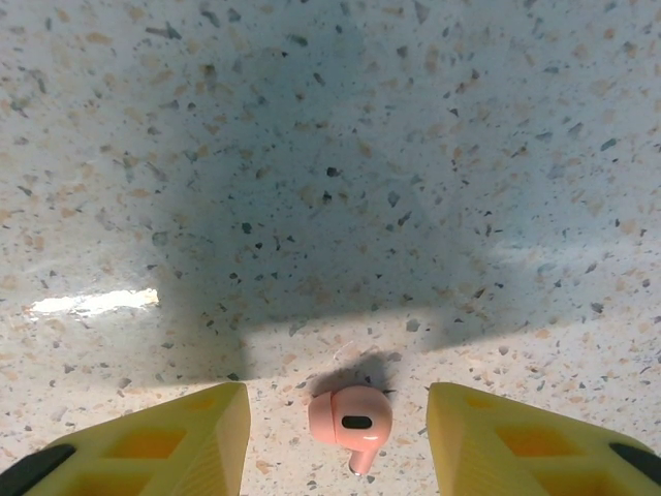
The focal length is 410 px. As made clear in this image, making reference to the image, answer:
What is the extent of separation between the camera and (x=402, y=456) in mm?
121

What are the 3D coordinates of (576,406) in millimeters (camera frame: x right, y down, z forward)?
(74, 47, 121)

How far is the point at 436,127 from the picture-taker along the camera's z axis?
8.0 cm

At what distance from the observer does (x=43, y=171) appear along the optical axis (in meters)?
0.074

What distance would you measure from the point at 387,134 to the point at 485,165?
2.2cm

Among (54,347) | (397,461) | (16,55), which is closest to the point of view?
(16,55)

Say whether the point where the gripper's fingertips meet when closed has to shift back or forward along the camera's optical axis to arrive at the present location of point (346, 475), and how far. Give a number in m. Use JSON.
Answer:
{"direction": "forward", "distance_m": 0.029}

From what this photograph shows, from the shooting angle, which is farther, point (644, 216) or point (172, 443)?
point (644, 216)

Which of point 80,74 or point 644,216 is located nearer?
point 80,74

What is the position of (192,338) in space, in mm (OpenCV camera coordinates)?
(-32, 20, 94)

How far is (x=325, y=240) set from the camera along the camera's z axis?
0.087 metres

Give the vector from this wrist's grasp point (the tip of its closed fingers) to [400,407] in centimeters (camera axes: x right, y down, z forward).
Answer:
(1.8, 0.8, 1.9)

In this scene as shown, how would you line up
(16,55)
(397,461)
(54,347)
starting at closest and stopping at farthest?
(16,55), (54,347), (397,461)

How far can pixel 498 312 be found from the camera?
101 mm

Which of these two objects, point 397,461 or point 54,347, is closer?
point 54,347

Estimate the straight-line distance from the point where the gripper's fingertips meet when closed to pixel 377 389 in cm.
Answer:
1.8

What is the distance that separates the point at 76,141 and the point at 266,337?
0.184ft

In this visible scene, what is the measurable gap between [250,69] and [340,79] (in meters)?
0.016

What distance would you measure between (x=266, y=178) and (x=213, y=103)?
17 millimetres

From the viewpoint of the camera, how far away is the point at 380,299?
9.5 cm

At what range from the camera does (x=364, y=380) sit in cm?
10.6

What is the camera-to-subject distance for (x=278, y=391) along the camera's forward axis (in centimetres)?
10.4

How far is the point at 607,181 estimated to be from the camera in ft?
0.293

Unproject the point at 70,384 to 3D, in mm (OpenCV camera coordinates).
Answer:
(-62, 32, 95)

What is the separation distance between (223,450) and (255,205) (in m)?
0.047

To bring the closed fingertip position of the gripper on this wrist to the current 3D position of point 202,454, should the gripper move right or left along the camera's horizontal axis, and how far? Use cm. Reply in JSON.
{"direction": "left", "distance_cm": 2.2}
